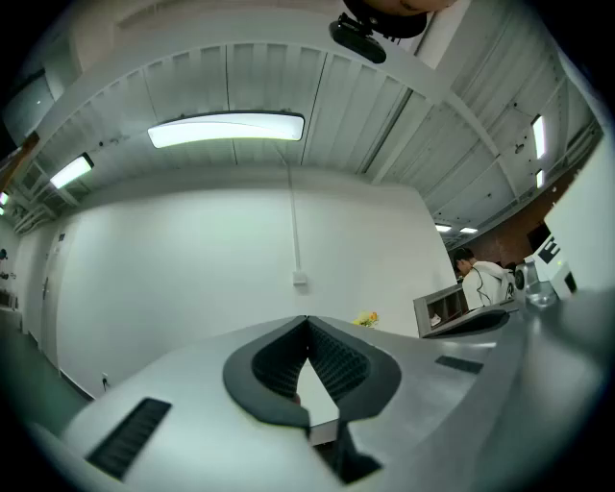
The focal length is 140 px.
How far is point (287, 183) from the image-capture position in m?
1.40

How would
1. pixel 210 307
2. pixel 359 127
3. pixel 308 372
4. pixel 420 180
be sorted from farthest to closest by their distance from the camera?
pixel 420 180
pixel 359 127
pixel 210 307
pixel 308 372

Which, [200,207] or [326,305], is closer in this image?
[326,305]

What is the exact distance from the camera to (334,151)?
4.901 feet

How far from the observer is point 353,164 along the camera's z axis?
1.68 m

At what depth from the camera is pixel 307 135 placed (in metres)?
1.29

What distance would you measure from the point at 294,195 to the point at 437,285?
1.81m

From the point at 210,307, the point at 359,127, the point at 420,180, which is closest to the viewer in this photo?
the point at 210,307

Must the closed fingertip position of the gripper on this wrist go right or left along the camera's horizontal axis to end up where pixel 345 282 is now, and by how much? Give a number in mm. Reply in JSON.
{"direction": "right", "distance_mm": 275}

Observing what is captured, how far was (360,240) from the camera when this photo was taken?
126.4 centimetres

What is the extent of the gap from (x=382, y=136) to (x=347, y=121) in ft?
1.65

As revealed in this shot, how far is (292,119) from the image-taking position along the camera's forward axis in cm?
81.0

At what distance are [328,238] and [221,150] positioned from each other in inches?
56.26

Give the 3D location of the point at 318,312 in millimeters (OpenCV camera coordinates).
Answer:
(71, 457, 921)

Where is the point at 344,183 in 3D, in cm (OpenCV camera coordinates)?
(42.7, -72.8, 159.6)

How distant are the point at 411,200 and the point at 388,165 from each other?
67.3 cm

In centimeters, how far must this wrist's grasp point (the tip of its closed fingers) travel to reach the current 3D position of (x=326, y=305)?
92.7

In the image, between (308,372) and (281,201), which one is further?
(281,201)

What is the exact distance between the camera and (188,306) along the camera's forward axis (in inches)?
29.64

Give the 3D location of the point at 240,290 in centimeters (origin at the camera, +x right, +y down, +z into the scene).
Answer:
(-44.3, 30.1, 88.0)

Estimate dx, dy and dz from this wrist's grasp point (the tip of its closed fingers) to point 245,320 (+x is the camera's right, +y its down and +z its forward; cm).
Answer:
(-39.9, 42.0, 69.8)

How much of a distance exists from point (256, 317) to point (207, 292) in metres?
0.37

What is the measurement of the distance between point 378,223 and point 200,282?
1.64m

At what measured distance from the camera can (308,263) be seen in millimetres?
1066

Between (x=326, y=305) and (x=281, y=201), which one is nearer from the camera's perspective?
(x=326, y=305)

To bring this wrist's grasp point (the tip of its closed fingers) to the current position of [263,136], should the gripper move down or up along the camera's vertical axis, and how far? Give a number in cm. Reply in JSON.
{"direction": "up", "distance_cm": 84.1}

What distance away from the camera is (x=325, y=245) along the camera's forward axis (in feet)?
3.82
